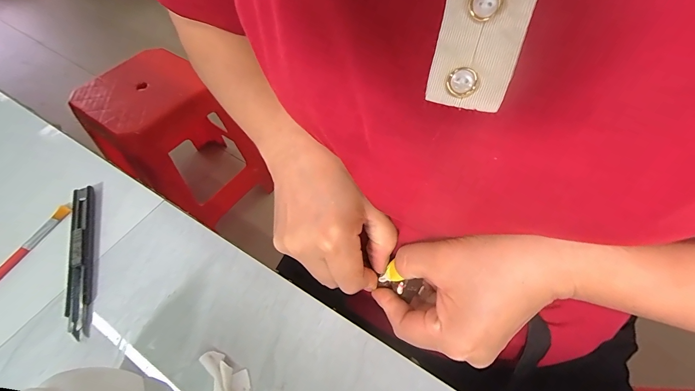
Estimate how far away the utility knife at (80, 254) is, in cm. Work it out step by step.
Edge pixels: (87, 186), (77, 341)
Physical span parallel to the image plane ≈ 12.7 cm
Apparent span = √((87 - 77)² + (341 - 186)²) = 155 px
Focal length ≈ 340 px
Depth = focal length · physical span / apparent span = 340 · 12.7 / 155 = 27.9 cm
